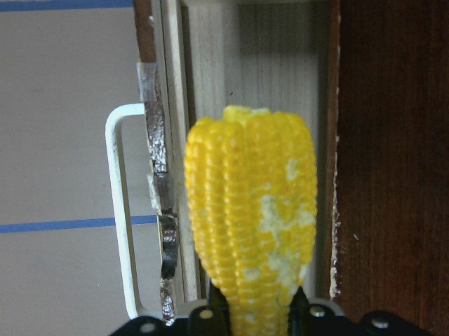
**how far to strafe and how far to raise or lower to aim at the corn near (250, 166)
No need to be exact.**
left: 0.00 meters and up: 0.06 meters

